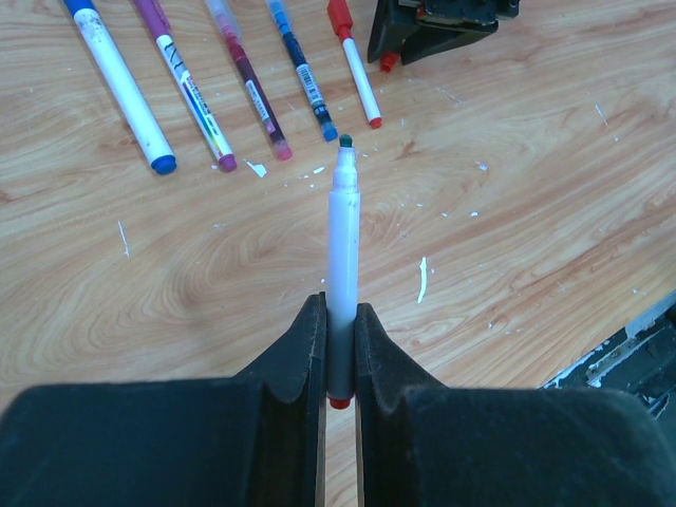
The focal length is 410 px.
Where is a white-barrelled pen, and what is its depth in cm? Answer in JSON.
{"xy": [343, 198], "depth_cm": 11.4}
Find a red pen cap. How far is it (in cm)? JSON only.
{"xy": [341, 29], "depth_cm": 31.3}
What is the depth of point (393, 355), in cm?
9.4
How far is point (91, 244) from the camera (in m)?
0.237
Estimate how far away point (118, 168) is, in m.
0.251
